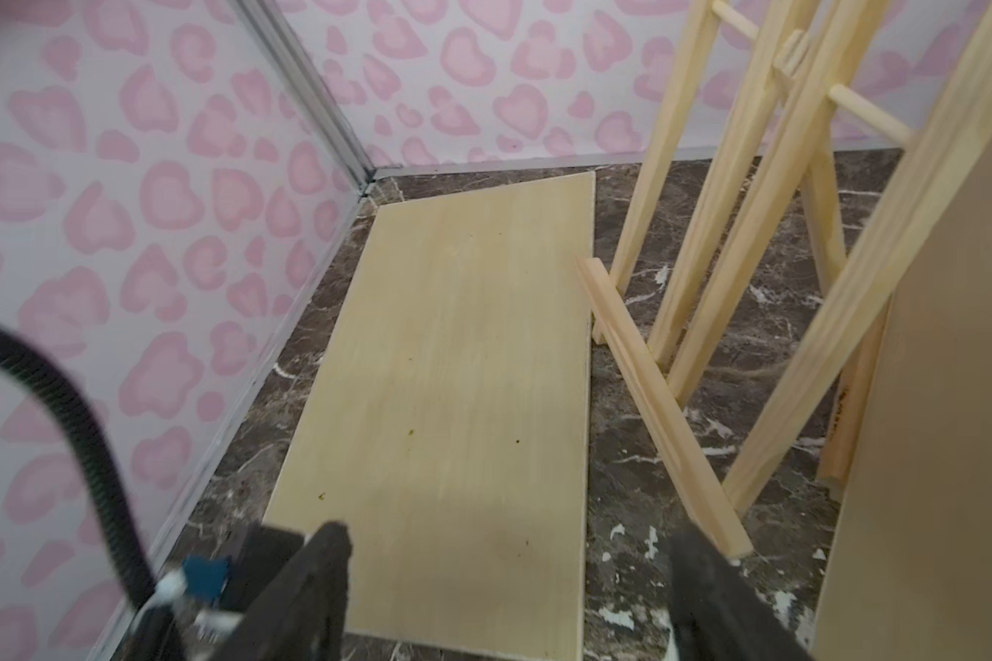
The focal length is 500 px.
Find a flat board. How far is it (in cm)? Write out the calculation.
Location: (458, 389)
Edges: (422, 645), (433, 197)
Size in pixels = sqrt((433 - 422)^2 + (645 - 197)^2) = 448 px
True size ≈ 45.1 cm
Depth = focal length * true size / size in pixels = 500 * 45.1 / 448 = 50.3 cm
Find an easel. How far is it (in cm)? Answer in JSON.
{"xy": [743, 129], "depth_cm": 24.3}
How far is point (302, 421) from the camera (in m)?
0.511
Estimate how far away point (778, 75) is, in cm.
21.7
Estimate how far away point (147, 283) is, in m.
0.532
